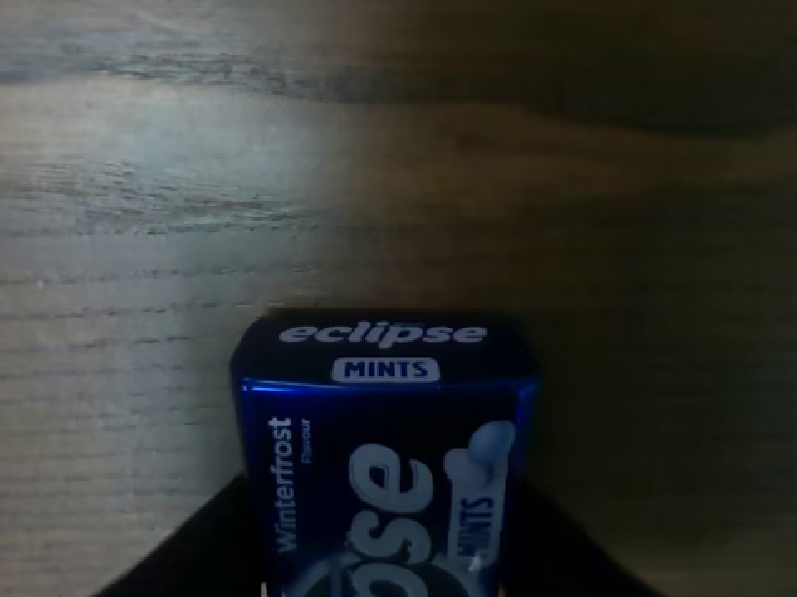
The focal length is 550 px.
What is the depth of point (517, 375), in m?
0.06
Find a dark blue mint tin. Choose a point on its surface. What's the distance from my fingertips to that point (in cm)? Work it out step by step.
Where the fingertips would meet: pixel (392, 470), depth: about 9.9 cm
Dark blue mint tin: pixel (384, 397), depth: about 6.3 cm
Ahead = object depth - fingertip depth = 6.3 - 9.9 = -3.6 cm
Right of the fingertips: about -0.1 cm
Down from the fingertips: about -2.0 cm
Straight-line distance = sqrt(ahead^2 + right^2 + down^2) = sqrt((-3.6)^2 + (-0.1)^2 + (-2.0)^2) = 4.1 cm
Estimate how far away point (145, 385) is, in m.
0.09
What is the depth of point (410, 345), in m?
0.07
